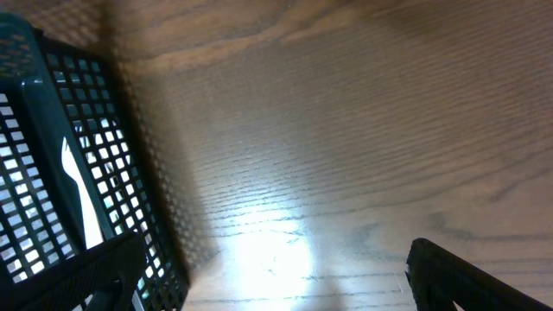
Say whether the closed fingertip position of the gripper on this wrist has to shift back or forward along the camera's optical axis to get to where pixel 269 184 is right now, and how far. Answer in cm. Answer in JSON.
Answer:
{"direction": "forward", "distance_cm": 17.6}

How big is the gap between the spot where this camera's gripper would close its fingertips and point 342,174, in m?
0.177

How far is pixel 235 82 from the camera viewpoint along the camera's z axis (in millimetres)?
253

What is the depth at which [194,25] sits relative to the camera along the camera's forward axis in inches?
9.71

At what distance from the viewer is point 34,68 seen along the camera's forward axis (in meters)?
0.257

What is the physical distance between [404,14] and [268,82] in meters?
0.124

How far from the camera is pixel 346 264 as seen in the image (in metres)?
0.279

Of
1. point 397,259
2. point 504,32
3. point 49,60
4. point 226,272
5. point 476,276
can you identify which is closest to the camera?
point 476,276

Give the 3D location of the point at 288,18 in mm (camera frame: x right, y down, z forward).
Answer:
(12, -115, 236)

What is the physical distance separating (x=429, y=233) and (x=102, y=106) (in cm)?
31.5

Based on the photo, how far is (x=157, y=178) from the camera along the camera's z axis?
28.4cm

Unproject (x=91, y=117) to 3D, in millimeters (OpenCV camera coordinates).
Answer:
(-145, -30, 221)

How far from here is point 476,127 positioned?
9.29 inches

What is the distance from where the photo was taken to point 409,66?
0.763ft

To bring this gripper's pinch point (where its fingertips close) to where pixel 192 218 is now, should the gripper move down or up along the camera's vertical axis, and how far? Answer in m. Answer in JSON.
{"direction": "down", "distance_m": 0.031}

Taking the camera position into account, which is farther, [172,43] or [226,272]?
[226,272]

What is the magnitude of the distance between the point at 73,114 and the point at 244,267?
0.685ft

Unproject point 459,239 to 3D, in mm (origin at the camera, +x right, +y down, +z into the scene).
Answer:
(173, 80, 259)

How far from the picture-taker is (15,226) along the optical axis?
249 millimetres

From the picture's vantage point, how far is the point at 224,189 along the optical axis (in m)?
0.278

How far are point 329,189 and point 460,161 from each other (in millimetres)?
116

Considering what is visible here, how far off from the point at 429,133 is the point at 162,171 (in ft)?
0.827

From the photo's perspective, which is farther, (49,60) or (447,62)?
(447,62)

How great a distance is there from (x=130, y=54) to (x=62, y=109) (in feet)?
0.311

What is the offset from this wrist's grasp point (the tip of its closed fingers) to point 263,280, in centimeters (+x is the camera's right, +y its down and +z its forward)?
(-1.1, 9.8, 20.1)

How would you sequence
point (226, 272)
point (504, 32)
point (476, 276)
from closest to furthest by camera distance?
1. point (476, 276)
2. point (504, 32)
3. point (226, 272)
